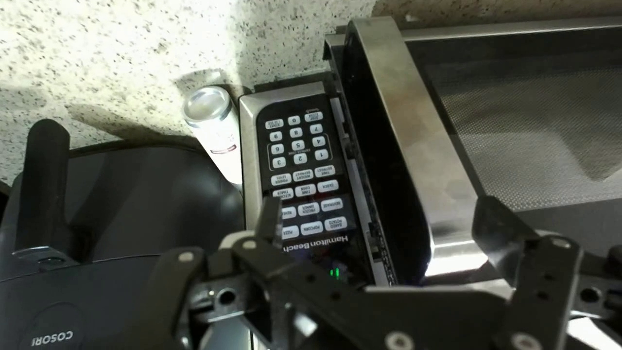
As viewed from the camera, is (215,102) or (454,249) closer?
(454,249)

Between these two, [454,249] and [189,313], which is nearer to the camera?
[189,313]

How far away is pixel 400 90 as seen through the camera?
22.1 centimetres

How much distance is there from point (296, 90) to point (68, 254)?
26.0 centimetres

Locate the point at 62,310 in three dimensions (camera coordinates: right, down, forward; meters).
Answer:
(-0.229, 0.124, 0.326)

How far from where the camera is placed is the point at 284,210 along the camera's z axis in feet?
0.95

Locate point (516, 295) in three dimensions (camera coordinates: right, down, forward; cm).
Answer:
(4.9, 2.9, 8.5)

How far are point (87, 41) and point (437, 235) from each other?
12.96 inches

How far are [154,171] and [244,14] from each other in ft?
0.65

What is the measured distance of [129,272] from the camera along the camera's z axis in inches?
13.38

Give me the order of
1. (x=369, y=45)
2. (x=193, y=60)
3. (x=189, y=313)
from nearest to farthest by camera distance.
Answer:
(x=189, y=313), (x=369, y=45), (x=193, y=60)

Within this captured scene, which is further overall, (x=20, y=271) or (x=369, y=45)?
(x=20, y=271)

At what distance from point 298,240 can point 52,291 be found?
24.9 centimetres

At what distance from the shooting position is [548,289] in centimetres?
8.7

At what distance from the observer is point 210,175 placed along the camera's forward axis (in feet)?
1.43

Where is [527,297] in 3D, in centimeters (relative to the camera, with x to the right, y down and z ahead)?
(5.1, 2.9, 8.5)

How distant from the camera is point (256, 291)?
113 mm

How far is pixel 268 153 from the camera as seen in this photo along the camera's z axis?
1.055ft

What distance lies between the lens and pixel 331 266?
0.859 feet

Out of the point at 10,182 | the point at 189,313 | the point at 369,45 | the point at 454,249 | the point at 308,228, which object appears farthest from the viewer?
the point at 10,182

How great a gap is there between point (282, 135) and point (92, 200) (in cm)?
21.6

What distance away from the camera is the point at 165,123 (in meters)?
0.41

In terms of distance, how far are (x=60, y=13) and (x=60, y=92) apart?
3.62 inches
